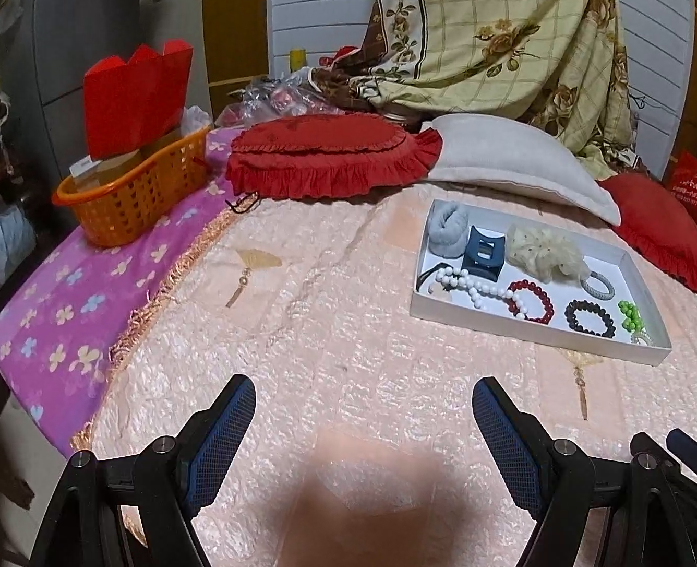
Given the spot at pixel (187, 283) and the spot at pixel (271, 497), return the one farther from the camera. spot at pixel (187, 283)
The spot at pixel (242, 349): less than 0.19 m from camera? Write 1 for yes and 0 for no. 0
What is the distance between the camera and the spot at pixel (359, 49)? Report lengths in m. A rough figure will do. 0.87
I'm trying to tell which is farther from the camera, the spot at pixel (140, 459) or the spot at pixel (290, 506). spot at pixel (290, 506)
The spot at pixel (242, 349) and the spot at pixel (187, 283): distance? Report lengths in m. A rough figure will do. 0.14
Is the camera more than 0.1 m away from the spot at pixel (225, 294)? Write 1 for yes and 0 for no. 1
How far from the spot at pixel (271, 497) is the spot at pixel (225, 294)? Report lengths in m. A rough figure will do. 0.22
